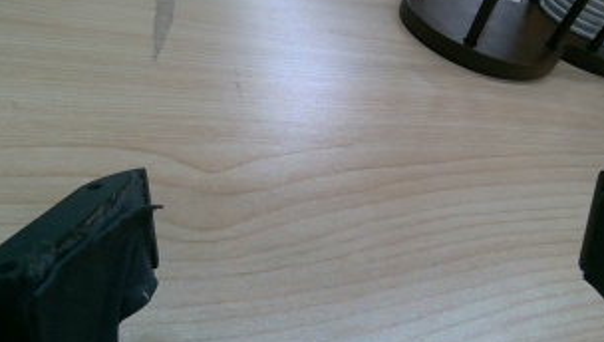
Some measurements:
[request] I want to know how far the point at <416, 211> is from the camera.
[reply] The point at <416, 211> sits about 16.1 cm away.
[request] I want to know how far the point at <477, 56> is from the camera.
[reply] The point at <477, 56> sits about 24.2 cm away.
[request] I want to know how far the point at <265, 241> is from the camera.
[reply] The point at <265, 241> sits about 14.0 cm away.
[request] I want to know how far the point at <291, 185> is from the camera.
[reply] The point at <291, 185> sits about 15.8 cm away.
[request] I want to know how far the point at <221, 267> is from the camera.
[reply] The point at <221, 267> sits about 13.1 cm away.
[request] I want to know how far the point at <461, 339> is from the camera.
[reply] The point at <461, 339> sits about 12.8 cm away.
